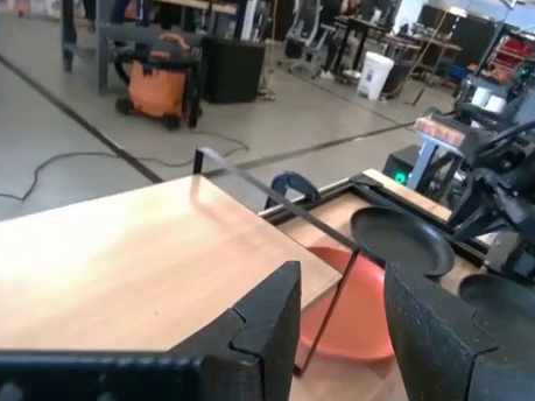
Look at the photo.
Query: What's the approach distance from the fingertips to the orange plate at [356, 339] in metres?
Result: 0.287 meters
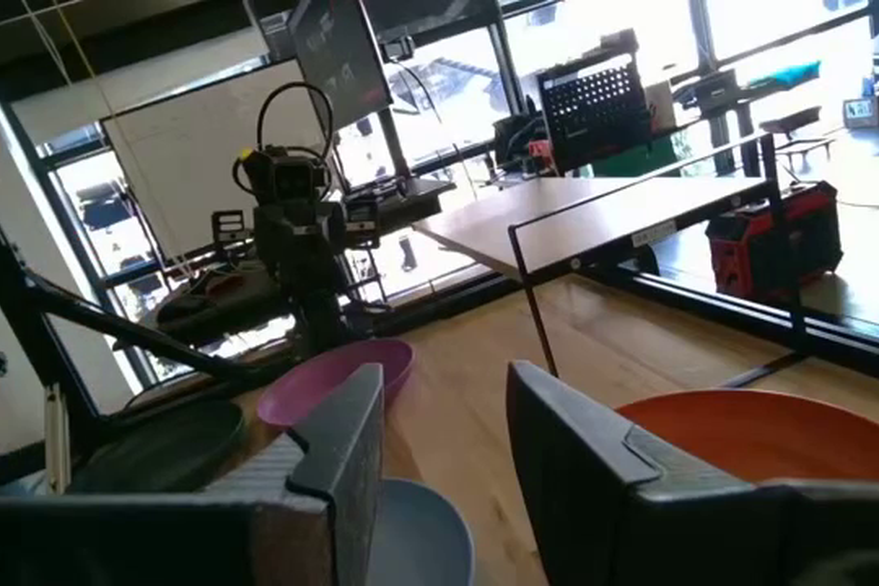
Query: What's the approach distance from the fingertips to the orange plate at [770, 437] in metres?
Result: 0.181 meters
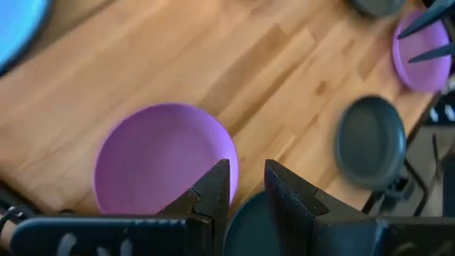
Query: What's the approach distance from the fingertips to the purple plate at [165, 146] in metres?
Result: 0.213 meters
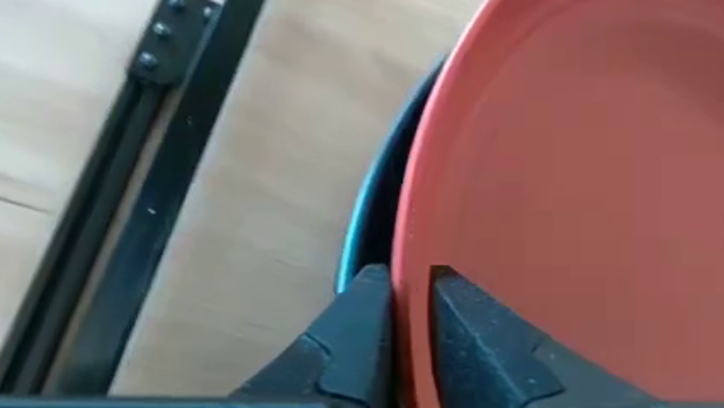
Query: What's the approach distance from the fingertips to the orange plate at [655, 184] in metres?
Result: 0.047 meters
